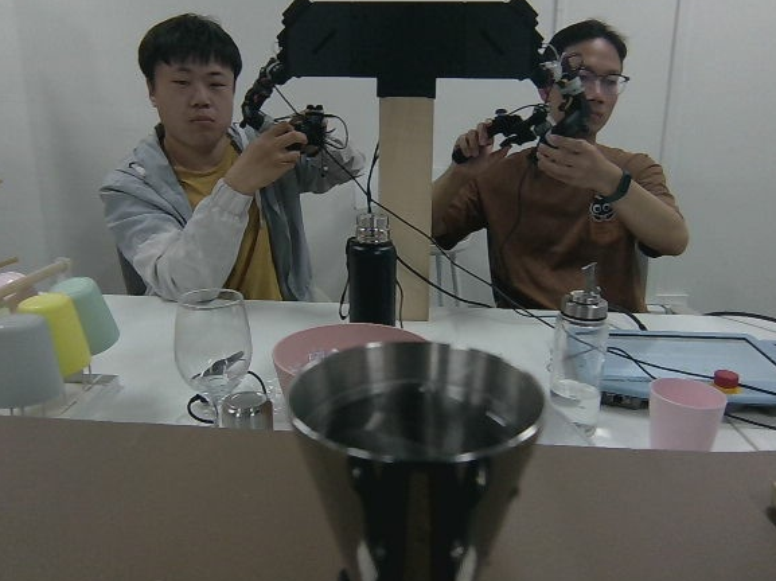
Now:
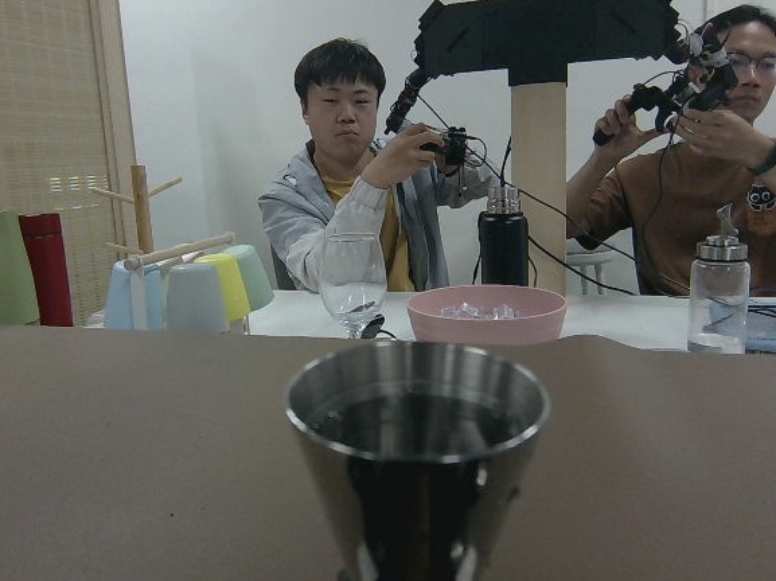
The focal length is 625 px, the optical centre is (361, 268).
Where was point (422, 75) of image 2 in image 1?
[285, 72]
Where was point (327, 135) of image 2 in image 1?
[178, 120]
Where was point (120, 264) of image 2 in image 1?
out of view
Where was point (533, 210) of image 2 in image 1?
[399, 231]
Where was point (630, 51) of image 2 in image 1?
[497, 72]
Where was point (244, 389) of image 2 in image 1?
[84, 529]
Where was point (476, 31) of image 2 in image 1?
[345, 35]
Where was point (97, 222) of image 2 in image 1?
out of view
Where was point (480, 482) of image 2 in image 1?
on the gripper
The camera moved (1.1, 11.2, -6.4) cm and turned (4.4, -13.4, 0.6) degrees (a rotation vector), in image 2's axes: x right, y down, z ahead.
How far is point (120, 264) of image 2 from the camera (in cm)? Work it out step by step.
In image 1: out of view, so can't triangulate
Depth by eye: about 79.0 cm
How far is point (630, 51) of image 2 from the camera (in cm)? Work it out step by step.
In image 1: (497, 72)
Lens distortion: small
With the camera's turn undone = (497, 72) rotated by (-4.4, 13.4, -0.6) degrees = (654, 108)
Parallax in y = 108 - 51 = 57 px
Pixels from centre = 108 - 268 = -160 px
Depth = (focal length * move down - pixels from centre * move ahead) / parallax = (625 * 11.2 - (-160) * (-6.4)) / 57 = (7000 - 1024) / 57 = 5976 / 57 = 104.8 cm
